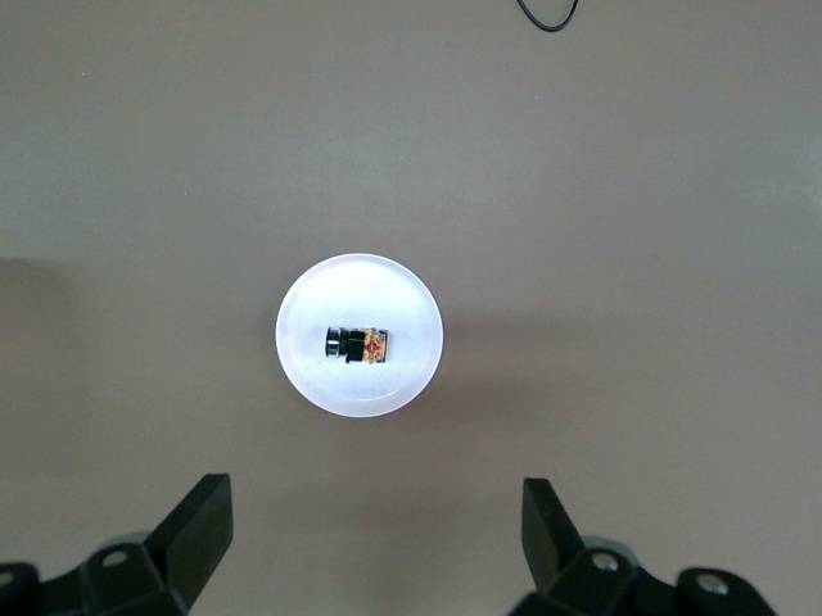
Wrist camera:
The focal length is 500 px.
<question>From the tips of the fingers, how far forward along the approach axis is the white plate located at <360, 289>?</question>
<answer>roughly 15.8 in</answer>
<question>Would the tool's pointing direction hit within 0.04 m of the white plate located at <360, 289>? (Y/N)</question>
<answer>N</answer>
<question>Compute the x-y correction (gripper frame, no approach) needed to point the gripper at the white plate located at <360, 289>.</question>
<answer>left 1.8 in, then up 1.4 in</answer>
